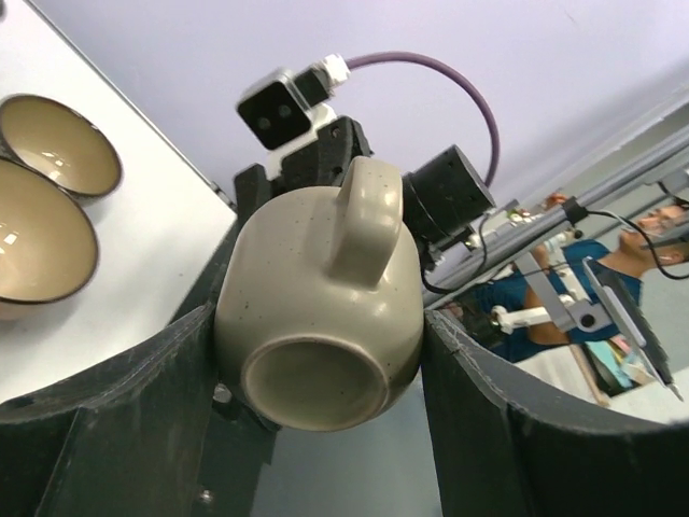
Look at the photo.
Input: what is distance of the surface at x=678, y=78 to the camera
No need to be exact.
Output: roughly 28 inches
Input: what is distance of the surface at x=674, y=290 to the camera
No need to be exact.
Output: roughly 101 inches
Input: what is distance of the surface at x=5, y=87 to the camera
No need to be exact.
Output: roughly 19 inches
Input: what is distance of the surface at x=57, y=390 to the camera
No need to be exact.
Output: roughly 3 inches
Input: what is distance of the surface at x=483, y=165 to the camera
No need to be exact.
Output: roughly 29 inches
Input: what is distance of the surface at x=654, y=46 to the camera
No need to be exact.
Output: roughly 27 inches
